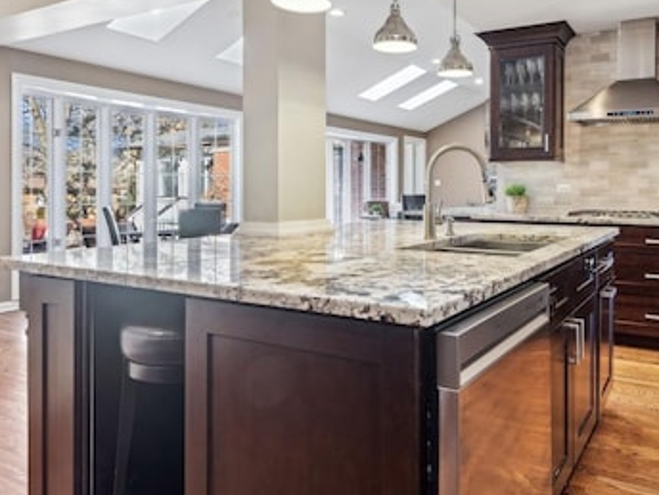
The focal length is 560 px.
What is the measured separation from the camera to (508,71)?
4475 mm

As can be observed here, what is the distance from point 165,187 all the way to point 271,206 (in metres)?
4.75

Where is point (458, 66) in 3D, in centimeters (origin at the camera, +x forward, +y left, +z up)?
(294, -72, 101)

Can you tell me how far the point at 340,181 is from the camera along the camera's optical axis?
9.98m

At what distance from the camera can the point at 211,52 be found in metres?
6.00

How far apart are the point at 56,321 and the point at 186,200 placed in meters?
5.51

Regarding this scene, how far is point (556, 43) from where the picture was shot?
4.23m

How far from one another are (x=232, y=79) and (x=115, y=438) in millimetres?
5624

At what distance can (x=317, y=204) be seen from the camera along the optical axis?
2714mm

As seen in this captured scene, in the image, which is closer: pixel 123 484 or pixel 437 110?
pixel 123 484

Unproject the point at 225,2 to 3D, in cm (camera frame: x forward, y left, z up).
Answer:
(502, 90, 219)

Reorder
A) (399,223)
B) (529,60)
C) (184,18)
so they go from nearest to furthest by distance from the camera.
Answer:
(399,223) → (529,60) → (184,18)

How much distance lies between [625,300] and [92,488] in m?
3.30

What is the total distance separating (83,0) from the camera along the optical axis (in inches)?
127

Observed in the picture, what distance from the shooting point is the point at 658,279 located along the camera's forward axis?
11.4 feet

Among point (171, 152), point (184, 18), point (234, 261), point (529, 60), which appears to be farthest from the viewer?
point (171, 152)

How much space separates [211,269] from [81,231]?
204 inches

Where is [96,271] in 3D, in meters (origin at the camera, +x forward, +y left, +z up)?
(1.54, 0.57, -0.05)

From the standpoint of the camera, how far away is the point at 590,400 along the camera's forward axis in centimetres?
219

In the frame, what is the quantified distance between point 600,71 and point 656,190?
1.09 meters

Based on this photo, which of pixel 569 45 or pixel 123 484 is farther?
pixel 569 45

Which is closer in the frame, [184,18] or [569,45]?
[569,45]

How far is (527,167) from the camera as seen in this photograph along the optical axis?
15.3 feet
